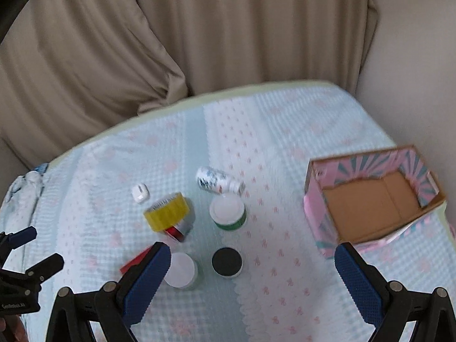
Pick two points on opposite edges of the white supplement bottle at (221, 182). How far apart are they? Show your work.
Physical span ~ 11.1 cm
Opposite edges: (196, 175), (243, 189)
Apparent span = sqrt((243 - 196)**2 + (189 - 175)**2) = 49 px
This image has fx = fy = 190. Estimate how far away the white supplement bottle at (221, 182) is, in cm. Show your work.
Distance from the camera = focal length * physical span / apparent span = 190 * 11.1 / 49 = 43.0 cm
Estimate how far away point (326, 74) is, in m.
0.753
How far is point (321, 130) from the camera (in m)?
0.523
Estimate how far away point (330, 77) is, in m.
0.758
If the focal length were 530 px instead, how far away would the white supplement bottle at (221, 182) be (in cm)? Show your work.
Distance from the camera = focal length * physical span / apparent span = 530 * 11.1 / 49 = 120.1 cm
